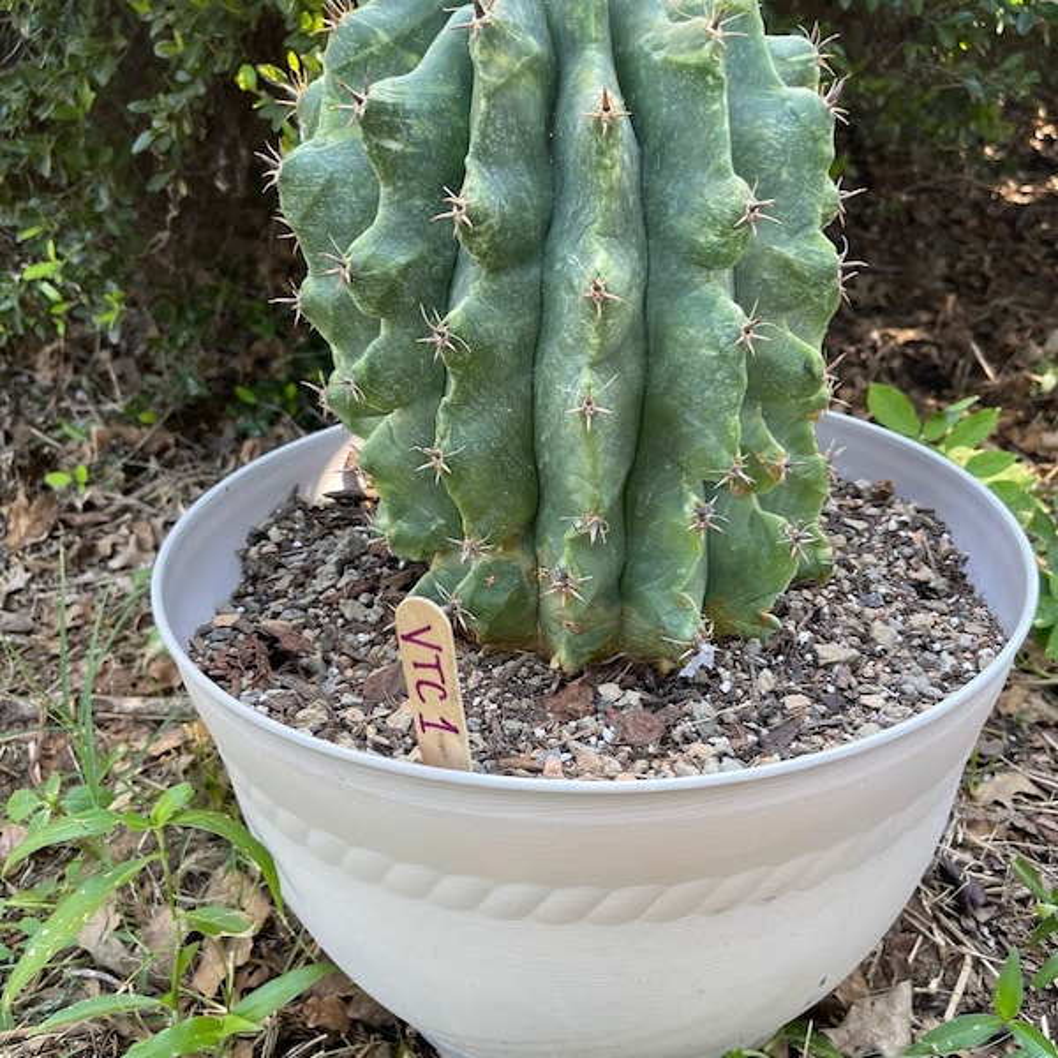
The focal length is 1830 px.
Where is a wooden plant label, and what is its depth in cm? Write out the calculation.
Pixel: (432, 683)
Opposite edges: (415, 596), (450, 766)
Span in the image = sqrt((450 - 415)**2 + (766 - 596)**2) = 174 px
True span ~ 5.8 cm
Distance = focal length * true span / span in the image = 1830 * 5.8 / 174 = 61.0 cm
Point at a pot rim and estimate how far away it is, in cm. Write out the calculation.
Pixel: (610, 785)
Opposite edges: (180, 665), (1020, 644)
Span in the image = sqrt((1020 - 180)**2 + (665 - 644)**2) = 840 px
True span ~ 28.4 cm
Distance = focal length * true span / span in the image = 1830 * 28.4 / 840 = 61.9 cm
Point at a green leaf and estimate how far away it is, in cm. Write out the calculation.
Pixel: (191, 1037)
Opposite edges: (126, 1053), (251, 1021)
Span in the image = sqrt((251 - 126)**2 + (1053 - 1021)**2) = 129 px
True span ~ 4.8 cm
Distance = focal length * true span / span in the image = 1830 * 4.8 / 129 = 68.1 cm
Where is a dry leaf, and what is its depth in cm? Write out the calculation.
Pixel: (877, 1023)
Opposite edges: (836, 1046), (910, 1004)
Span in the image = sqrt((910 - 836)**2 + (1046 - 1004)**2) = 85 px
True span ~ 3.5 cm
Distance = focal length * true span / span in the image = 1830 * 3.5 / 85 = 75.4 cm
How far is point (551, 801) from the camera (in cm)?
59.2
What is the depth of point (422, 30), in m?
0.661
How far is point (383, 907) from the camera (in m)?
0.650
